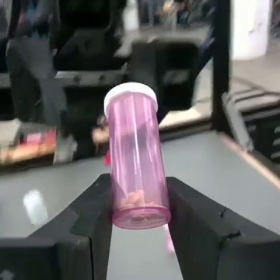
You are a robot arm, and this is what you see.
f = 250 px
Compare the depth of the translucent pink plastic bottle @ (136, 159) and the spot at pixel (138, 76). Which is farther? the spot at pixel (138, 76)
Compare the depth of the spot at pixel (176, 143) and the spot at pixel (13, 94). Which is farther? the spot at pixel (176, 143)
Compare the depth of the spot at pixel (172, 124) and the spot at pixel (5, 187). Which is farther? the spot at pixel (172, 124)
